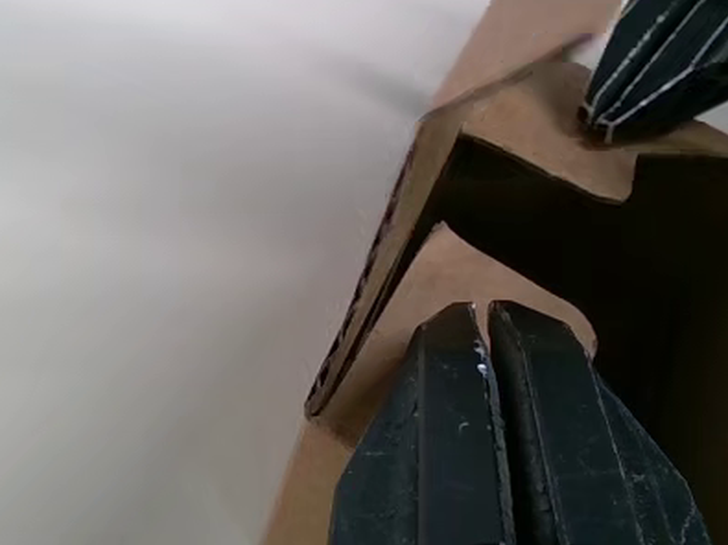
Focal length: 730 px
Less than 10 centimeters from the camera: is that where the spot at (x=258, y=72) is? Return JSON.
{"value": false}

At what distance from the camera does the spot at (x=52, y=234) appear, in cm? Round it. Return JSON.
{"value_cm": 17}

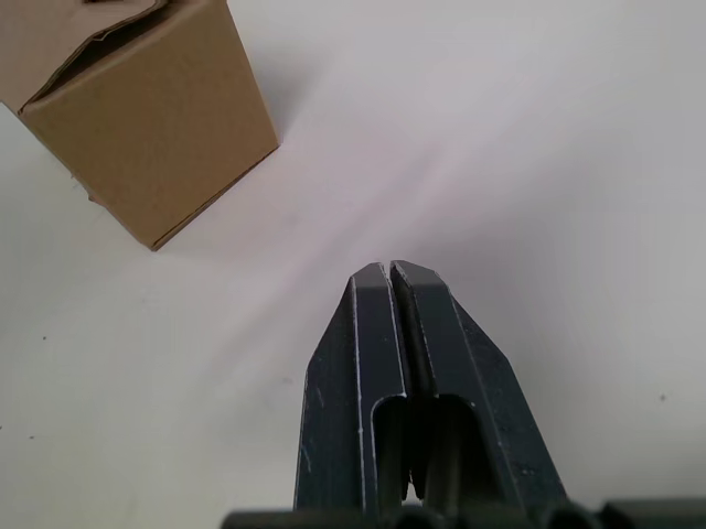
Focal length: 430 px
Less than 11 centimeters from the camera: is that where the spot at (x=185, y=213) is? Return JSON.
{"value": false}

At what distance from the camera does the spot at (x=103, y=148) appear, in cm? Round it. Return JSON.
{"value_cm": 13}

